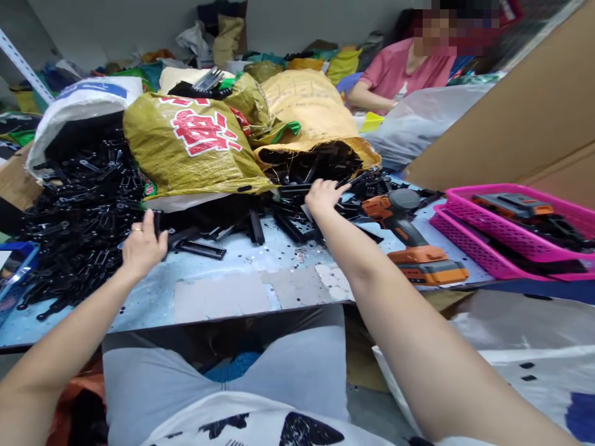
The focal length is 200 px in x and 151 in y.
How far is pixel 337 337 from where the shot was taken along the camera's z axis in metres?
0.51

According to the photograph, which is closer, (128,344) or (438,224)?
(128,344)

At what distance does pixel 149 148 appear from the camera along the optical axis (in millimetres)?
380

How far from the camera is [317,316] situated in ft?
1.79

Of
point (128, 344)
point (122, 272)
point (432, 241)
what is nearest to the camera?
point (122, 272)

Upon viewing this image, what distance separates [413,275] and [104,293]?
0.56 metres

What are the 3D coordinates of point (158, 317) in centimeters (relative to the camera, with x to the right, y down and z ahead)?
(-27.3, 26.0, 33.2)

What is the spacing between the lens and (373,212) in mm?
532

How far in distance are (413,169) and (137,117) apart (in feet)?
2.92

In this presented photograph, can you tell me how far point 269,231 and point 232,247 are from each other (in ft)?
0.42

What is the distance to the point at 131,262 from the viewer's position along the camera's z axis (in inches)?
10.58

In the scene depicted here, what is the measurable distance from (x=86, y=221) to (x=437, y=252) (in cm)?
80.4

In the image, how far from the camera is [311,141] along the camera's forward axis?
61.4 centimetres

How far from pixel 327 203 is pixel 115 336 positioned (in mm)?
627

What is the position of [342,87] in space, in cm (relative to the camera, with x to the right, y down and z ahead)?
(30.0, -131.0, 163.1)

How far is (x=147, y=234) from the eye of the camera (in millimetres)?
295

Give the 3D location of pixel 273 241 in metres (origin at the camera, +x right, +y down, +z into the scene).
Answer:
(-0.064, 0.067, 0.549)

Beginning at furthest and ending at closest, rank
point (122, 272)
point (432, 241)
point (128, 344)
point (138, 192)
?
point (432, 241), point (138, 192), point (128, 344), point (122, 272)

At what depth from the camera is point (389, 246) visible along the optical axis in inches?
24.84

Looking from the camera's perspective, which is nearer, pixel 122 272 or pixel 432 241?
pixel 122 272

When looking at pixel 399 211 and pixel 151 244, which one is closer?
pixel 151 244

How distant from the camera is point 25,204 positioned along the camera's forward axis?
383mm

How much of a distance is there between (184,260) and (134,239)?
0.18m
